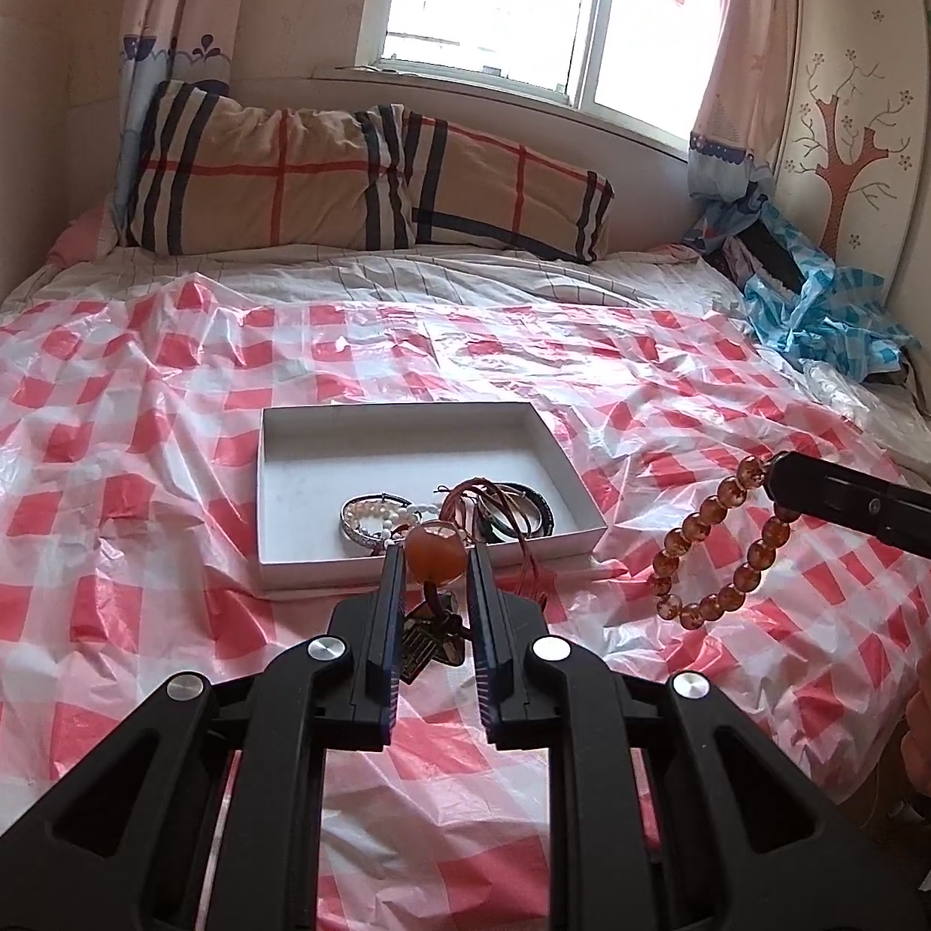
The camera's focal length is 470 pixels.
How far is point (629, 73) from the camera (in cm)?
103.6
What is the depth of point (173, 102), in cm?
65.4
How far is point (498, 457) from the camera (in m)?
0.480
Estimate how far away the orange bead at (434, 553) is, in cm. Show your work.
Real span ~ 1.7 cm
Edge pixels: (424, 522), (445, 584)
Apparent span = sqrt((445 - 424)**2 + (584 - 522)**2) = 65 px
Distance from the camera = focal length * real span / apparent span = 470 * 1.7 / 65 = 12.3 cm
